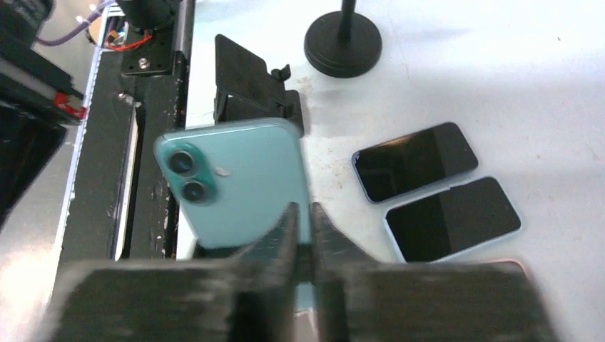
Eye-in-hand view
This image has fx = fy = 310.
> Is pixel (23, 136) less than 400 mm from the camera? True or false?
True.
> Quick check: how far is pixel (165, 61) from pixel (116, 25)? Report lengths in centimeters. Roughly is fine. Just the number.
12
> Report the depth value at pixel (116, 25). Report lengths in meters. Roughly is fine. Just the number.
0.47
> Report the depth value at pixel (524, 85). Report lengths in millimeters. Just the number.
428
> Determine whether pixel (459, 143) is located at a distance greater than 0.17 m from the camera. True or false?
True.
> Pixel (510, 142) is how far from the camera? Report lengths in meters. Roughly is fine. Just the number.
0.40
